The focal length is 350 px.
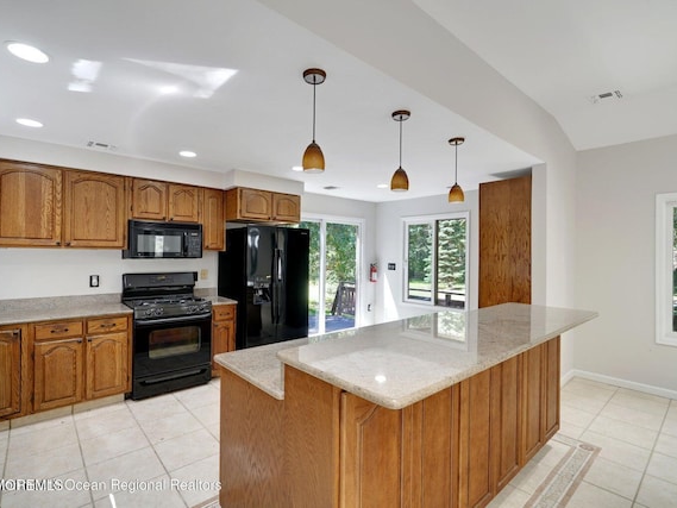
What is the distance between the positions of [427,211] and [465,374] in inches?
187

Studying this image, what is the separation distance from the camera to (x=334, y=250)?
5.96 m

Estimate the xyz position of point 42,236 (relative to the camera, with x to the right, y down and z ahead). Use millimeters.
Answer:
(-2661, -160, 3004)

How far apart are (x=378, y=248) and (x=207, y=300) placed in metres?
3.49

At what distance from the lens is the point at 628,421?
3.19m

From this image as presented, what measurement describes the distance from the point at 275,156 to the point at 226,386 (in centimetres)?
228

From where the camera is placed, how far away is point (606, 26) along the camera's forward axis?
2.26 m

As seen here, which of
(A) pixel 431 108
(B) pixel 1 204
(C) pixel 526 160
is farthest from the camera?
(C) pixel 526 160

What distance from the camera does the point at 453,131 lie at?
2696mm

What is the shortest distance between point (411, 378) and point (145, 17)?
1774 mm

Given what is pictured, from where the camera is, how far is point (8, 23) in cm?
145

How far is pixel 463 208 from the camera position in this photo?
5.28m

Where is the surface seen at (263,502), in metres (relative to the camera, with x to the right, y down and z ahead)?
(-0.35, 1.14, 1.58)

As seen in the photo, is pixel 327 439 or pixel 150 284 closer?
pixel 327 439

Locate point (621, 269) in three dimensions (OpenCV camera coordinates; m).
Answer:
(3.14, 0.17, 3.97)

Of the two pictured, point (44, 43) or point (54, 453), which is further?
point (54, 453)

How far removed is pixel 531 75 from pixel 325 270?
3850 mm

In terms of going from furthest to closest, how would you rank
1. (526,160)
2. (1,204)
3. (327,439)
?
(526,160)
(1,204)
(327,439)

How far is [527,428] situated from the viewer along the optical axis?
2.33m

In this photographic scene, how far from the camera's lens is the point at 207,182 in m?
3.98

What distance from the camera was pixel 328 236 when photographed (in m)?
5.85

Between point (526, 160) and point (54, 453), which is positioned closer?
point (54, 453)

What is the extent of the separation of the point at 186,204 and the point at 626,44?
4.04 m
